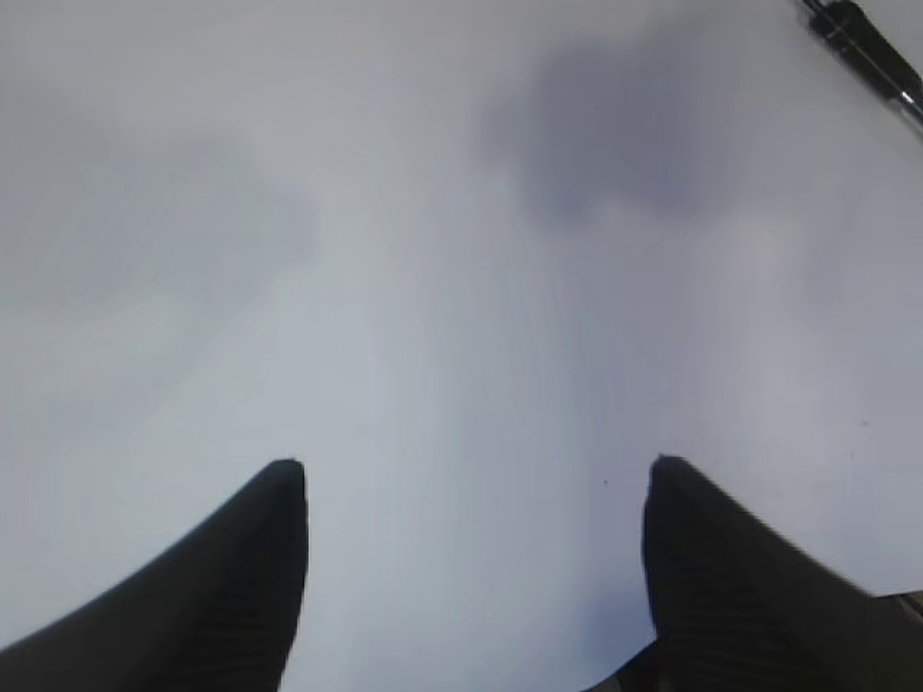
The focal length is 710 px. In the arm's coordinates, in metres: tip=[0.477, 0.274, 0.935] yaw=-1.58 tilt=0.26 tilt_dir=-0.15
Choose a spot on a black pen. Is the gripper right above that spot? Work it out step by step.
Black pen: at (841, 25)
Going straight down, the gripper lands at: (453, 359)
Error right in the image ≈ 0.143 m
Error up in the image ≈ 0.126 m
Image right, in the arm's axes = (cos(yaw), sin(yaw)) = (cos(-1.58), sin(-1.58)) = (-0.009, -1.000)
Image up, in the arm's axes = (-sin(yaw), cos(yaw)) = (1.000, -0.009)
Move = error right × image right + error up × image up = 0.143 × (-0.009, -1.000) + 0.126 × (1.000, -0.009) = (0.125, -0.144) m
New position = tip + move = (0.477, 0.274) + (0.125, -0.144) = (0.602, 0.130) m
Distance to move = √(0.125² + (-0.144)²) = 0.191 m
Lined up (within 0.02 m)? 0.191 ≥ 0.02, so no
